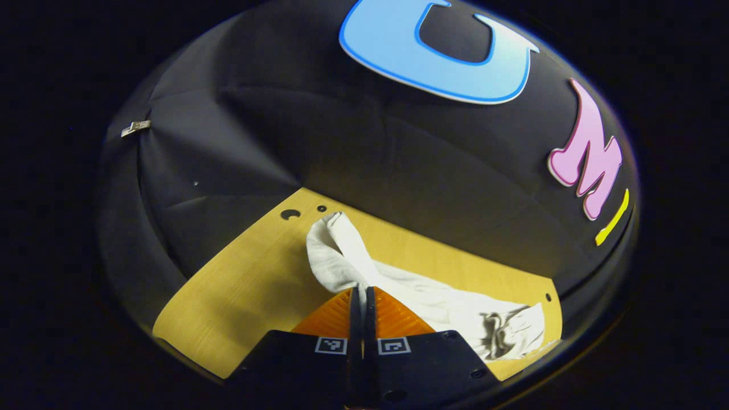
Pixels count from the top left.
Tell me: the spot at (485, 266) or the spot at (406, 136), which is nearer the camera?
1. the spot at (406, 136)
2. the spot at (485, 266)
1
Tell me: the spot at (381, 114) or the spot at (334, 169), which is nearer the camera?
1. the spot at (381, 114)
2. the spot at (334, 169)
1
Tell me: the spot at (508, 282) or the spot at (222, 259), which is nearer the camera?
1. the spot at (508, 282)
2. the spot at (222, 259)
2
Work out how far the spot at (249, 311) is from the camera's viewpoint.
1. 0.28 m
2. 0.20 m
2
